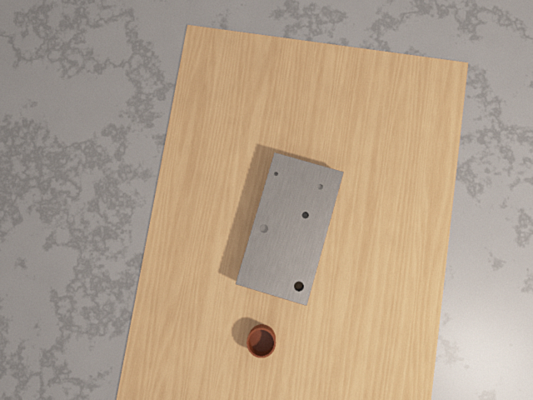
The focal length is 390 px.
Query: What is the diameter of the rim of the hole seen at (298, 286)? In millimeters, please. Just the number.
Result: 11
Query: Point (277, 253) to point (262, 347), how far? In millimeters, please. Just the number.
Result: 113
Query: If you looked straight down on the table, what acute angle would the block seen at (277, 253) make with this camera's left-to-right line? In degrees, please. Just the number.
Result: 74
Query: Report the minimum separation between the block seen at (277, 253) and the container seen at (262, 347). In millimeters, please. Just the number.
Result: 38
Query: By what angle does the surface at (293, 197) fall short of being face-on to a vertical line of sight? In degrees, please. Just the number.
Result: 0
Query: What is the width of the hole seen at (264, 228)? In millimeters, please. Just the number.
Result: 10
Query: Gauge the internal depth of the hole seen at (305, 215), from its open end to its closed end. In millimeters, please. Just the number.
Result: 14
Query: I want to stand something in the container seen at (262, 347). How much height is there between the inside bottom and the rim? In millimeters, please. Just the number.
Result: 18
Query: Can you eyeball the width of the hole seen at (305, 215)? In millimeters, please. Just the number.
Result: 8
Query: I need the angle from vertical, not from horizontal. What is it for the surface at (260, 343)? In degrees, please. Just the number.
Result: 90
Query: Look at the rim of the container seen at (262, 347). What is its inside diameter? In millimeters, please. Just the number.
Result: 29
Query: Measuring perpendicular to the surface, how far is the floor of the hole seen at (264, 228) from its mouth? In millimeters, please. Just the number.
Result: 4
